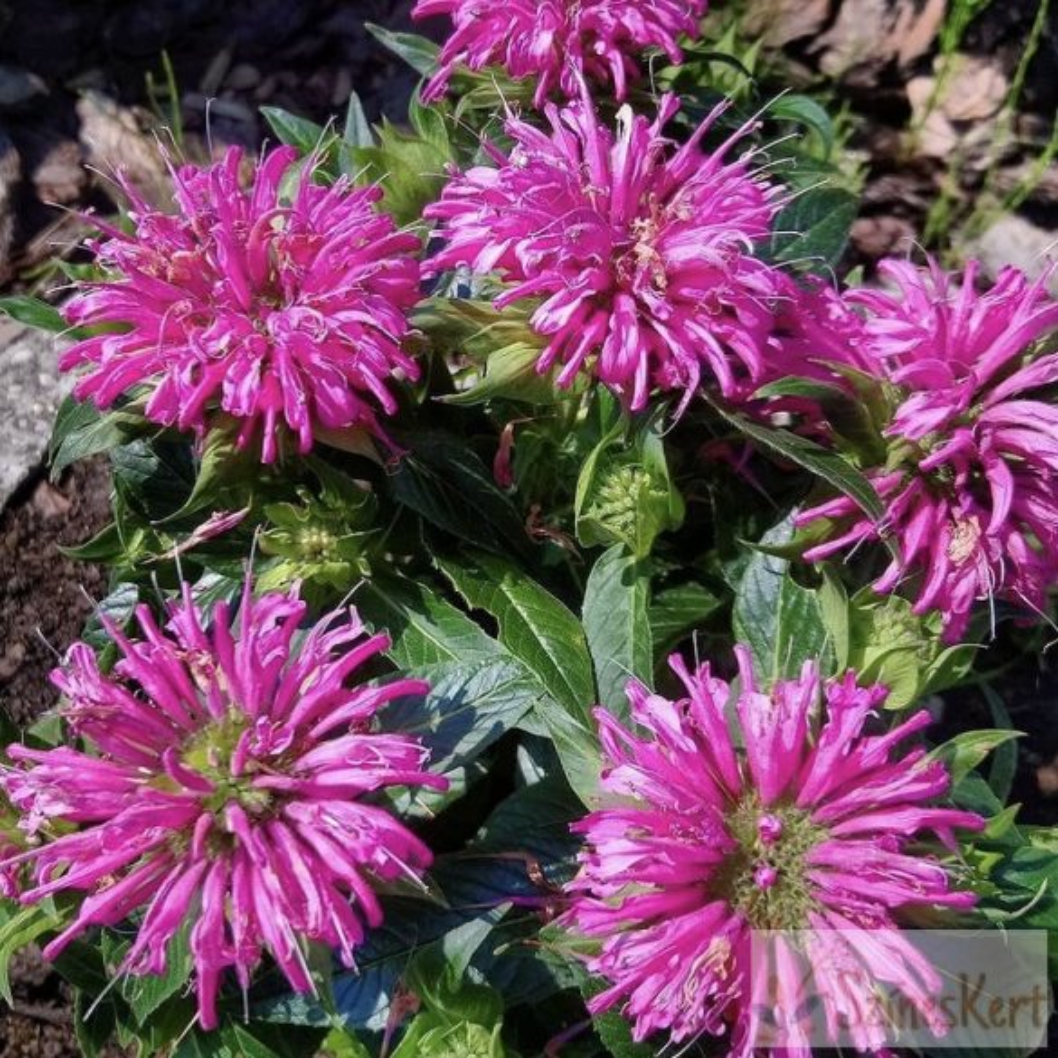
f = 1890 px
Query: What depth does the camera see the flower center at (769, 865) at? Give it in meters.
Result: About 0.27 meters.
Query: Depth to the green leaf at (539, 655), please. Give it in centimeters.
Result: I'd estimate 31 centimeters.
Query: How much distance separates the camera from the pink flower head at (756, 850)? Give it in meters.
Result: Around 0.27 meters.
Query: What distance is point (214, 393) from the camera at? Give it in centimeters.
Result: Approximately 29 centimeters.
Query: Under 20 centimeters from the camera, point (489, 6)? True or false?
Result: false
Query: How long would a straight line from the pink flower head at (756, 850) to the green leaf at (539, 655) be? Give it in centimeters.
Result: Approximately 6 centimeters.
